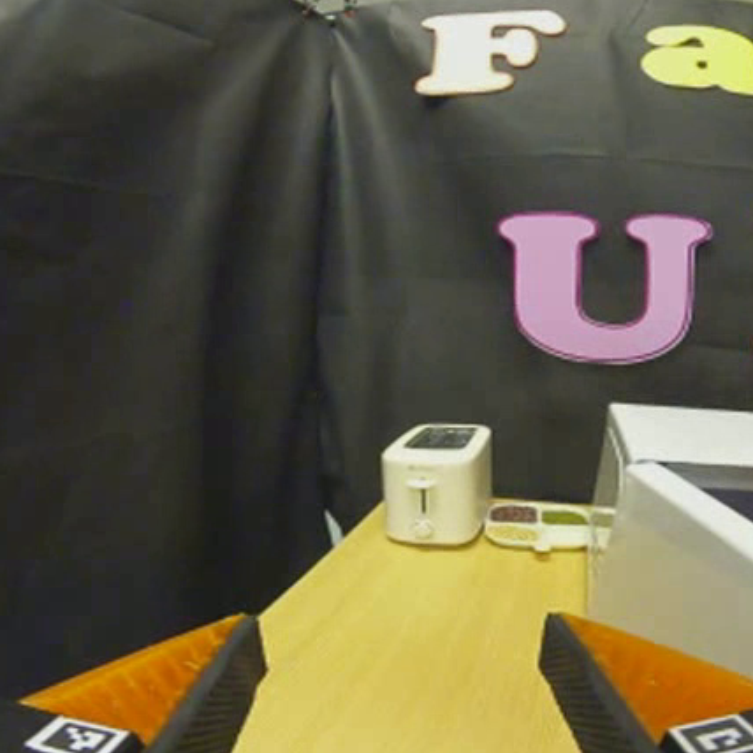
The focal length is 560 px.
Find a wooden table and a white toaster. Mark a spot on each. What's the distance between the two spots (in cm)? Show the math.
Wooden table: pixel (402, 687), depth ≈ 47.7 cm
White toaster: pixel (437, 482), depth ≈ 72.0 cm
Gap across the image ≈ 19.9 cm
Depth gap = 72.0 − 47.7 = 24.3 cm
Distance = √(gap across the image² + depth gap²) = √(19.9² + 24.3²) = 31.4 cm
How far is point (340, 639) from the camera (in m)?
0.559
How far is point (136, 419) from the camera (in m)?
0.660
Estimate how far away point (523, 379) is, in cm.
87.7
